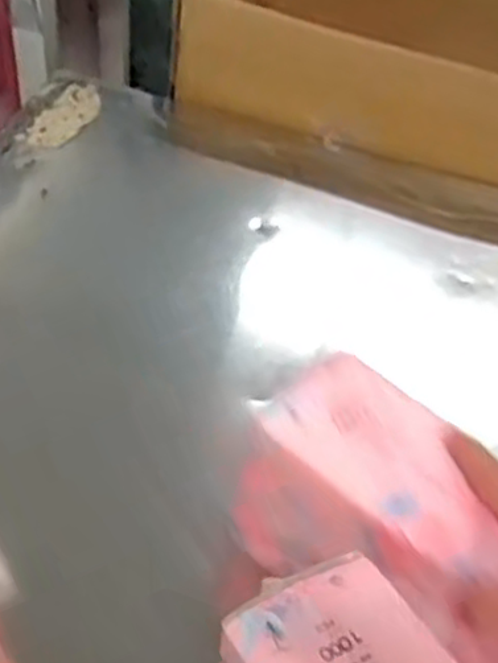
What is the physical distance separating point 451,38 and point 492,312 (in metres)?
0.50

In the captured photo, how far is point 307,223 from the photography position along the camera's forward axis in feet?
2.68

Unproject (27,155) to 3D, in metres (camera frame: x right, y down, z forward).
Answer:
(-0.213, -0.164, 0.851)

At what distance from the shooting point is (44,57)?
1369 mm

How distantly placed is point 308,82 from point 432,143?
0.14 metres

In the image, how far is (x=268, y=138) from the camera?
2.944ft

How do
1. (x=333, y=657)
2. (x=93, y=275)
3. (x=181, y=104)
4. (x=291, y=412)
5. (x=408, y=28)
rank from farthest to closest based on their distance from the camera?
(x=408, y=28) → (x=181, y=104) → (x=93, y=275) → (x=291, y=412) → (x=333, y=657)

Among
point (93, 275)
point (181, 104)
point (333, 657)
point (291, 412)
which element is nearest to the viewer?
point (333, 657)

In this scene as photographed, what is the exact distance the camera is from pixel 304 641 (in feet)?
1.27

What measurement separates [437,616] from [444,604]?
0.047 feet

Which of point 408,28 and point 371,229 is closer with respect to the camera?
point 371,229

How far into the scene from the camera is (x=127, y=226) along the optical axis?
0.80 metres

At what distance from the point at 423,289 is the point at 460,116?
0.21 m

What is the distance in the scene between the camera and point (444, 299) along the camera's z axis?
790mm

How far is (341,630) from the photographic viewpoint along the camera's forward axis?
1.292ft

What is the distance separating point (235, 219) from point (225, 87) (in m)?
0.19

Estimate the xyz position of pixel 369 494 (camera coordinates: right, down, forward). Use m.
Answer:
(0.065, 0.088, 0.452)

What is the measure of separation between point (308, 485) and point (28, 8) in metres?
1.08

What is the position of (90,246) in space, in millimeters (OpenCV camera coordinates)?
(-143, -73, 783)

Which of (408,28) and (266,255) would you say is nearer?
(266,255)

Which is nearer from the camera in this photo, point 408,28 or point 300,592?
point 300,592

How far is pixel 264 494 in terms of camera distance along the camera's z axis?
0.51 meters

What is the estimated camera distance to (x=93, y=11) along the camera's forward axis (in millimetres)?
1661
